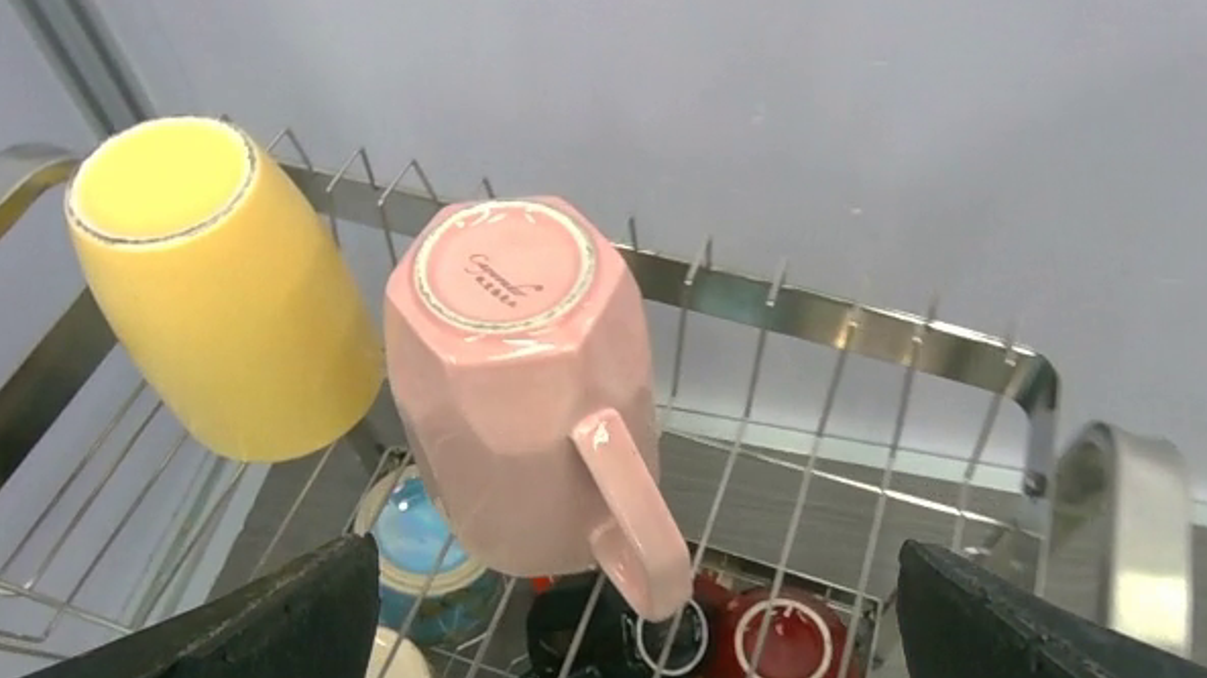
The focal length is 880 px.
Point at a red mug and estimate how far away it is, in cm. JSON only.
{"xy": [811, 660], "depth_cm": 50.8}
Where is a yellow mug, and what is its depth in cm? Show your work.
Location: (222, 286)
Endpoints: (129, 128), (320, 446)
Span in pixels = √((320 - 129)² + (446 - 128)²) = 371 px
Real span ≈ 11.9 cm
Depth = focal length × real span / span in pixels = 880 × 11.9 / 371 = 28.2 cm
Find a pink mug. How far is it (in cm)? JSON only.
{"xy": [515, 334], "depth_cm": 22.0}
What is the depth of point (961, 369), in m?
0.335
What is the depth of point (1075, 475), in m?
0.274
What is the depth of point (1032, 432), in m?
0.315
